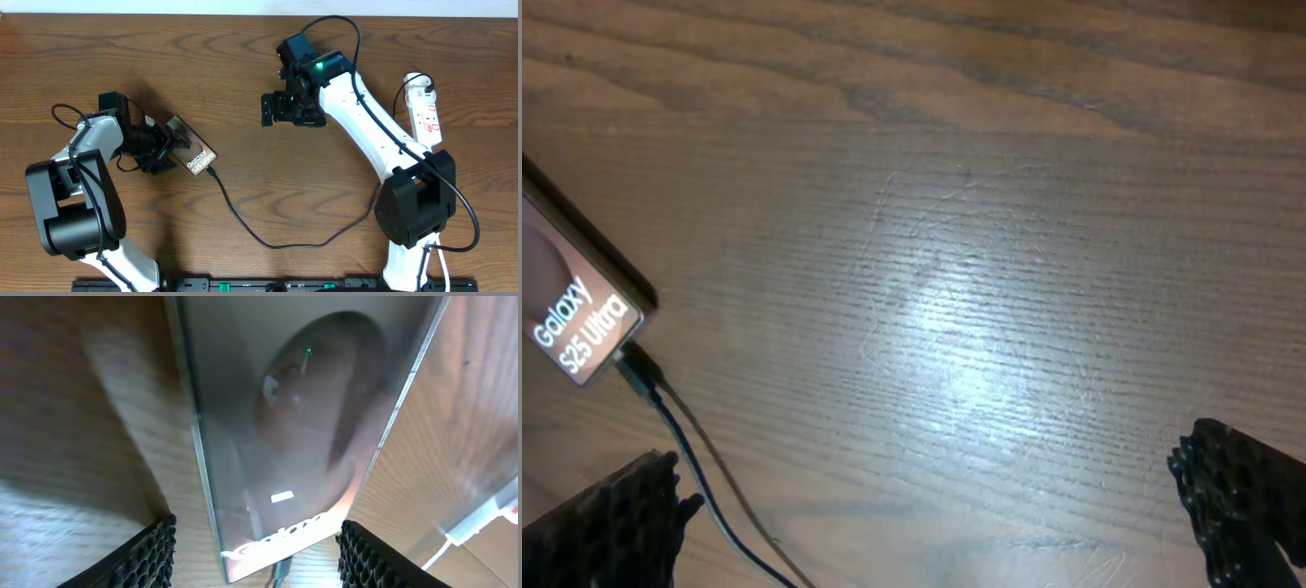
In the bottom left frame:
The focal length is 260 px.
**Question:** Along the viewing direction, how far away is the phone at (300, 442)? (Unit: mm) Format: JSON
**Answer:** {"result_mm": 93}

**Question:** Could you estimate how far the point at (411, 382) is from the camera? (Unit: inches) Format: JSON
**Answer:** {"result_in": 4.7}

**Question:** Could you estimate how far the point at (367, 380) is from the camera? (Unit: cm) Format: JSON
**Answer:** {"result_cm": 8.8}

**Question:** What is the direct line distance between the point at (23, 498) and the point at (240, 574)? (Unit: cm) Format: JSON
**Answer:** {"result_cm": 10.8}

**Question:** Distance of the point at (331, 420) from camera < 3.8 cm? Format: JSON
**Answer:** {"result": false}

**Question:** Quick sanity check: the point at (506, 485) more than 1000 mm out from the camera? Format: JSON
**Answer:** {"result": false}

